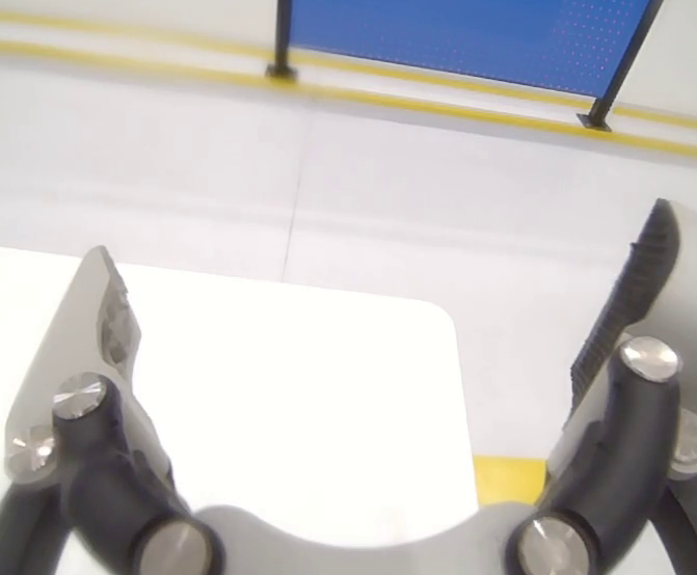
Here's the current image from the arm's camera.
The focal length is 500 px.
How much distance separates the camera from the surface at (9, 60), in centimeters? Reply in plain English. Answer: From the viewpoint of this photo, the surface at (9, 60) is 180.9 centimeters away.
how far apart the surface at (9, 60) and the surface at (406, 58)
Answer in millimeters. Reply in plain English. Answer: The Euclidean distance from the surface at (9, 60) to the surface at (406, 58) measures 1534 millimeters.
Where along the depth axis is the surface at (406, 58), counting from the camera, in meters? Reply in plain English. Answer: The surface at (406, 58) sits 2.008 meters from the camera.
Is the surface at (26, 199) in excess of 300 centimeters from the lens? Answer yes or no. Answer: no
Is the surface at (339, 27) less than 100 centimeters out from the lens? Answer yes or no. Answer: no
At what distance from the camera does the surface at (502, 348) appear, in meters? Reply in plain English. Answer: The surface at (502, 348) is at a depth of 1.293 meters.
